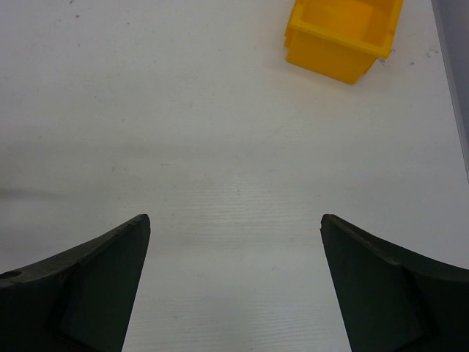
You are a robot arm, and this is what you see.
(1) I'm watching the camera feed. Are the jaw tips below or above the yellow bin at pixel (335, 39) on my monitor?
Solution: In the picture, the jaw tips are below the yellow bin at pixel (335, 39).
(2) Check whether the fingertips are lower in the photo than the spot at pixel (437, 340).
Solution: No.
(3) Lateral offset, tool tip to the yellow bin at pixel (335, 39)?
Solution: 11.1 centimeters to the right, roughly.
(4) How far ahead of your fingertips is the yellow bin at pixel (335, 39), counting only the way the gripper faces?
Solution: Roughly 25.2 centimeters.
